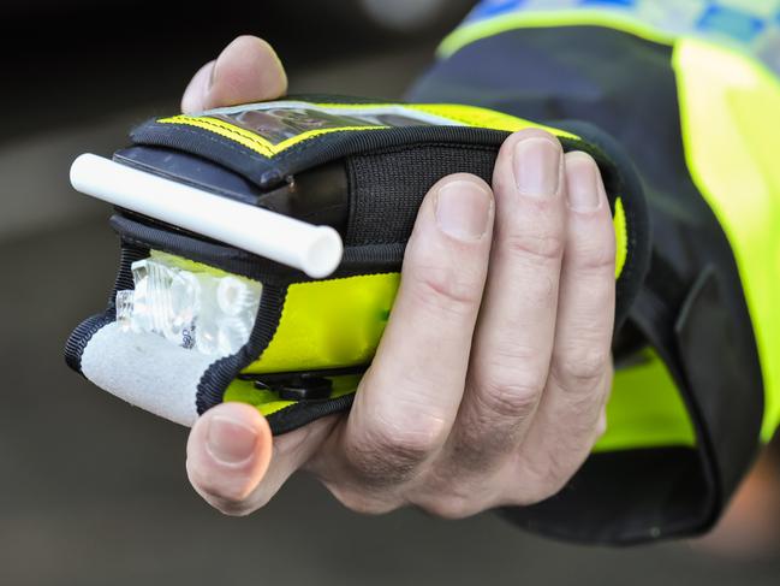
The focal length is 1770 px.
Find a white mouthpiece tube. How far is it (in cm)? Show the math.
Pixel: (210, 215)
Endpoints: (71, 167), (340, 259)
Size in pixels = sqrt((340 - 71)^2 + (259 - 167)^2) = 284 px
Physical size ≈ 6.6 cm
Depth = focal length * physical size / size in pixels = 1770 * 6.6 / 284 = 41.1 cm
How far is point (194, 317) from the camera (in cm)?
44.4
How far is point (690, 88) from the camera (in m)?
0.611
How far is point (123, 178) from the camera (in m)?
0.431
